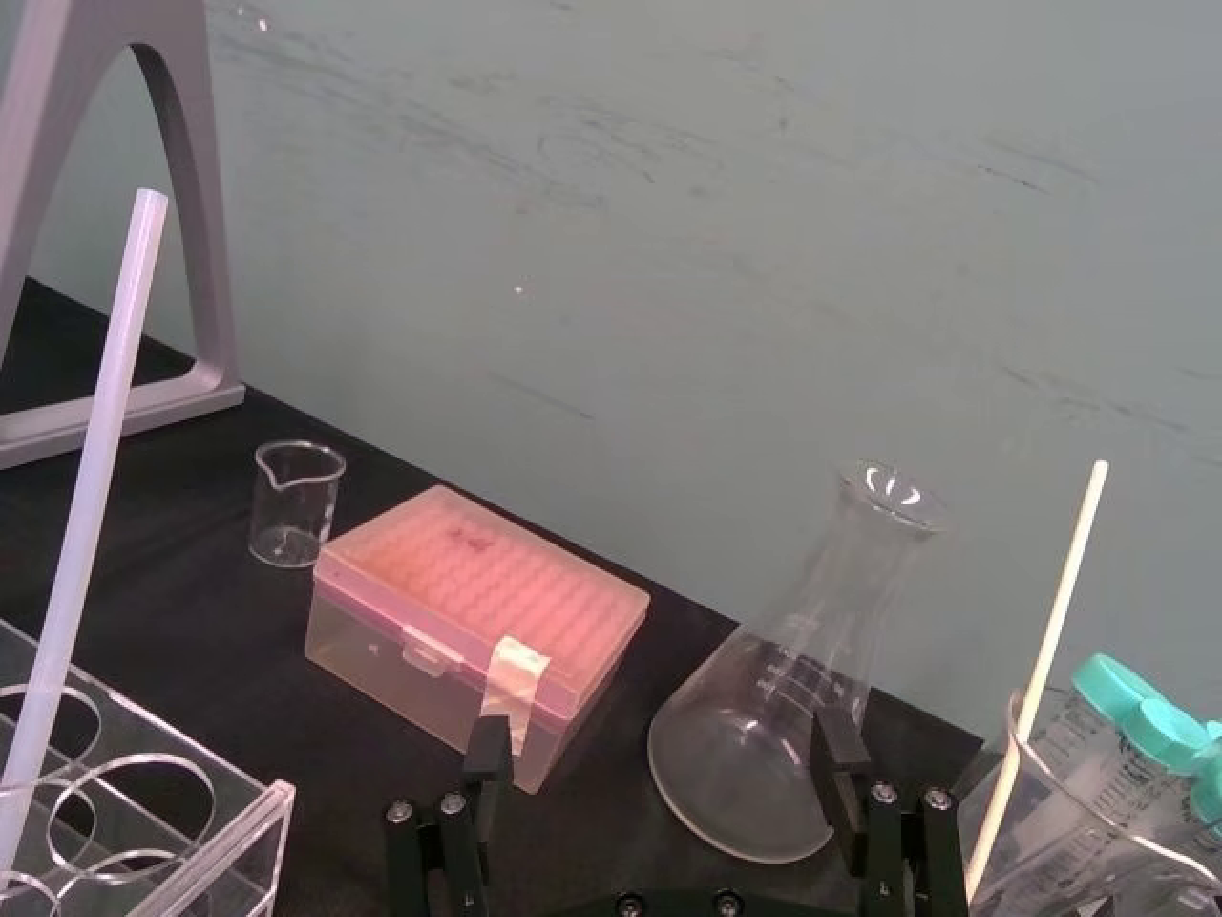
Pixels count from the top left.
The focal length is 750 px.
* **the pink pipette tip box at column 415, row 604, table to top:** 0.055 m.
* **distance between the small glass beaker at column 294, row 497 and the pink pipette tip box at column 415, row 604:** 0.095 m.
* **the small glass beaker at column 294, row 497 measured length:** 0.061 m.
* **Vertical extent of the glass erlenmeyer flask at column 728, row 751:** 0.150 m.
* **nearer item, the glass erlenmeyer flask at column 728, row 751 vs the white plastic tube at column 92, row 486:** The white plastic tube.
